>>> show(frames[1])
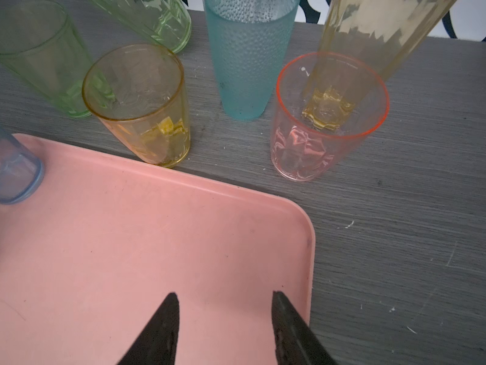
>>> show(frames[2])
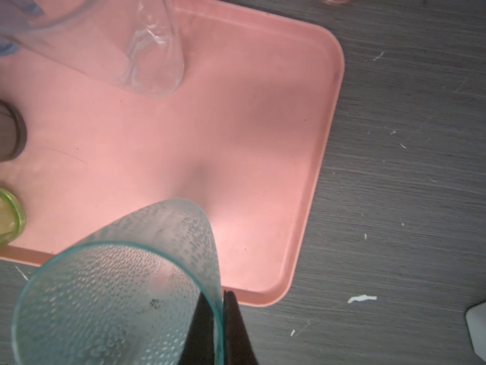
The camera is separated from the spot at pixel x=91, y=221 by 20.9 centimetres.
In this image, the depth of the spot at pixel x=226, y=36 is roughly 19.5 centimetres.
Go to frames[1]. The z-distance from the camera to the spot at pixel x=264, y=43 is 17.1 centimetres.
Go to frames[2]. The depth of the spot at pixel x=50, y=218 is 20.5 centimetres.
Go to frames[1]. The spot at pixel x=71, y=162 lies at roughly 22.6 centimetres from the camera.
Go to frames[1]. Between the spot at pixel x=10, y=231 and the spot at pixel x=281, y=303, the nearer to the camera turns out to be the spot at pixel x=281, y=303.
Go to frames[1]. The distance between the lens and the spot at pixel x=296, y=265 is 19.4 centimetres.
